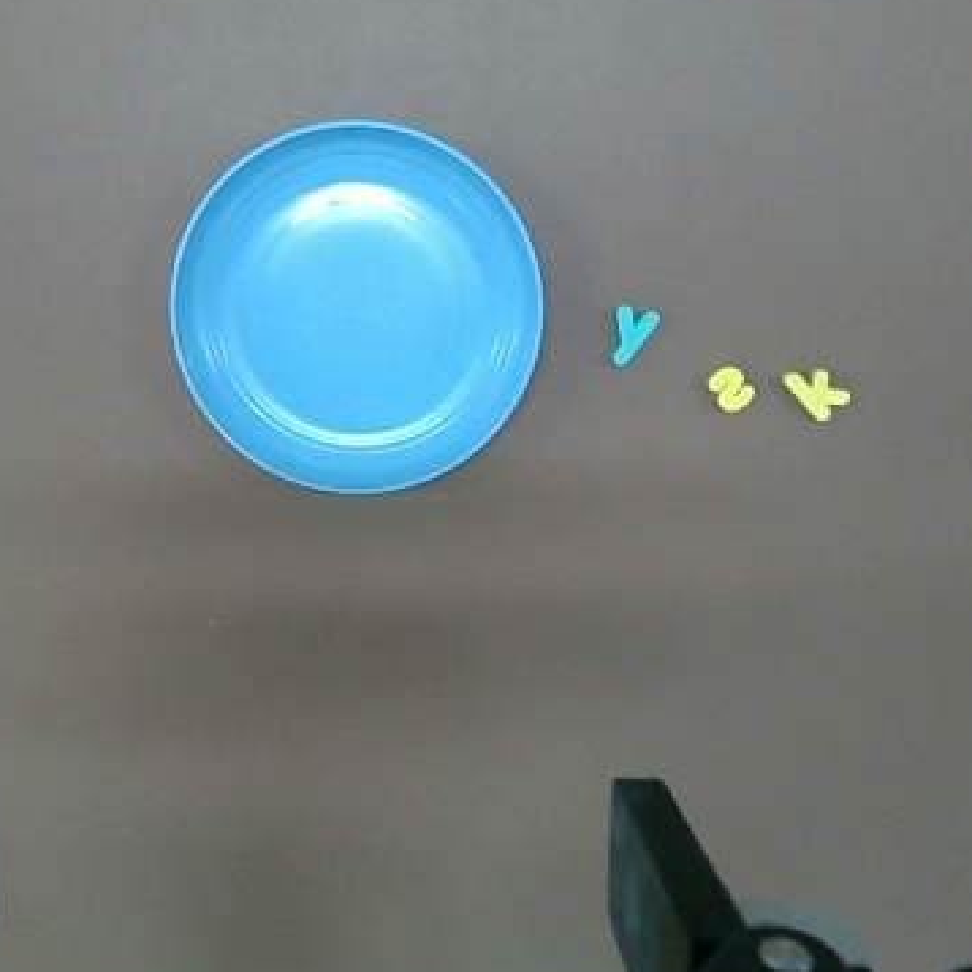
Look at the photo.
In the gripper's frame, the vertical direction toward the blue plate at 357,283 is up.
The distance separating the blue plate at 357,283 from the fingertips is 0.427 m.
